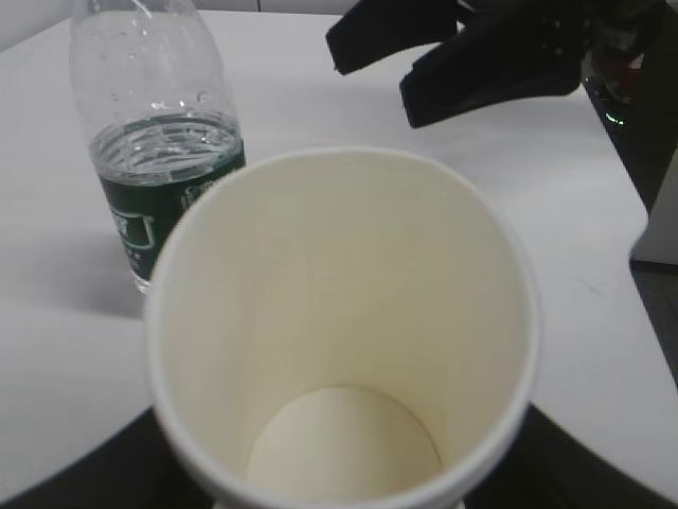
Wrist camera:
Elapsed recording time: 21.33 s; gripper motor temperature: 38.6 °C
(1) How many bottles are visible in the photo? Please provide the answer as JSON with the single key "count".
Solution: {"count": 1}
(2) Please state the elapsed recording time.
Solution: The elapsed recording time is 21.33 s.
(3) How far does point 22,467 lie from the point of view of this shot? A rough figure will do.
Solution: 19 cm.
(4) Estimate depth: point 624,344. A rough figure will do.
Solution: Roughly 24 cm.
(5) Would you say point 9,303 or the bottle at 155,128 is farther from the camera?
Solution: Point 9,303 is deeper.
(6) Tell me which of point 436,211 and the empty cup at 344,329 is more distant from the lens.
Solution: The empty cup at 344,329, by depth.
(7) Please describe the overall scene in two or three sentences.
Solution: A plain, pale cup is seen from above in the foreground, over a white surface. Behind it to the left stands a clear bottle with a dark green label, and black angular objects extend into view at the upper right.
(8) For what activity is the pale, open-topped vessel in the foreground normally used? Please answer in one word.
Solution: Drinking
